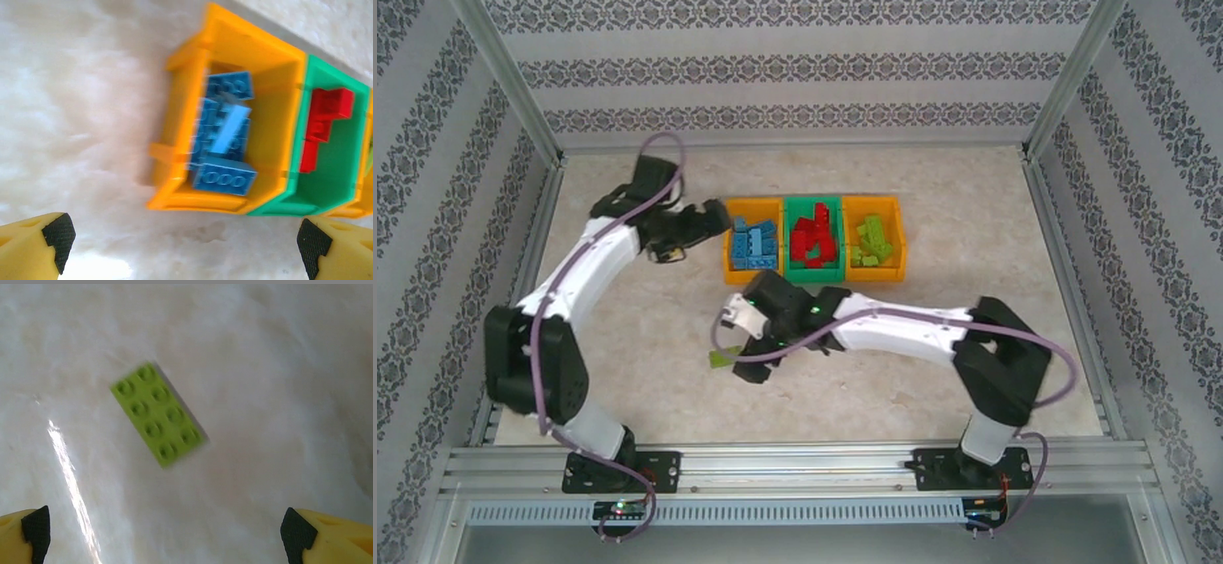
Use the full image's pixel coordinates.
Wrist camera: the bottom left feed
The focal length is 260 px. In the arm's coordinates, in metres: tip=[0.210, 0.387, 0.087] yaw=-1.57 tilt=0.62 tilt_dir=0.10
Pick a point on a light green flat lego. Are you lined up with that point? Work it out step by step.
Light green flat lego: pixel (158, 416)
Where the gripper would land if lowered straight down: (173, 498)
Gap right in the picture ≈ -0.008 m
Gap up in the picture ≈ 0.052 m
Picture right, in the arm's axes = (cos(yaw), sin(yaw)) = (cos(-1.57), sin(-1.57)) = (0.001, -1.000)
Picture up, in the arm's axes = (-sin(yaw), cos(yaw)) = (1.000, 0.001)
Move = gap right × picture right + gap up × picture up = -0.008 × (0.001, -1.000) + 0.052 × (1.000, 0.001) = (0.052, 0.008) m
Goal = tip + move = (0.210, 0.387) + (0.052, 0.008) = (0.262, 0.395) m
Length of the move = √(0.052² + 0.008²) = 0.053 m
Lined up (within 0.02 m)? 0.053 ≥ 0.02, so no
